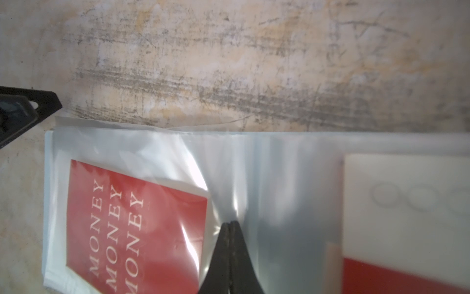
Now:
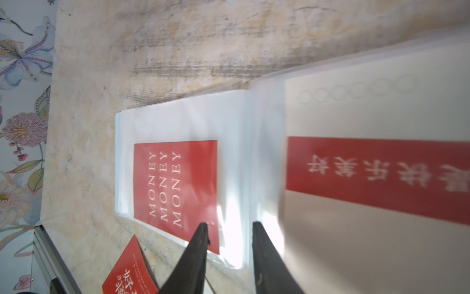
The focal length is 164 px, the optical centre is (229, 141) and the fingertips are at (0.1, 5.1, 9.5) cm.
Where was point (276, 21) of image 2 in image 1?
[308, 36]
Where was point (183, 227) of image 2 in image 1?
out of view
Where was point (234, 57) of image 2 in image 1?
[238, 80]
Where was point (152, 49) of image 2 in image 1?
[106, 45]
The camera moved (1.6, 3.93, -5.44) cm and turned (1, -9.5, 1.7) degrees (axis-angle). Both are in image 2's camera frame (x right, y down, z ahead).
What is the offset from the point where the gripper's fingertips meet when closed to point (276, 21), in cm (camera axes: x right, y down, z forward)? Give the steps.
Same point in image 1: (308, 36)
Lens distortion: small
Corrected for the turn = (308, 36) rotated by (-1, 9.5, -1.7) degrees = (340, 27)
Parallax in x = 340 - 276 = 64 px
Pixels from centre = 340 - 229 = 111 px
Depth = (focal length × move right - pixels from centre × move ahead) / parallax = (164 × 1.6 - 111 × (-5.44)) / 64 = (262.4 - (-603.84)) / 64 = 866.24 / 64 = 13.5 cm
Right of the camera ≈ 3.9 cm
Down from the camera ≈ -9.1 cm
From the fingertips = (right, down, depth) - fingertips = (3.9, -9.1, 13.5) - (0.1, 5.1, 9.5) = (3.8, -14.2, 4.0) cm
Is that point where the fingertips would close? no
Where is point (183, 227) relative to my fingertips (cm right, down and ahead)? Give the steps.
Same point in image 1: out of view, so can't triangulate
Estimated depth ≈ 16.2 cm
Right of the camera ≈ -4.6 cm
Down from the camera ≈ 7.9 cm
From the fingertips = (right, down, depth) - fingertips = (-4.6, 7.9, 16.2) - (0.1, 5.1, 9.5) = (-4.7, 2.8, 6.7) cm
Is that point where the fingertips would close? no
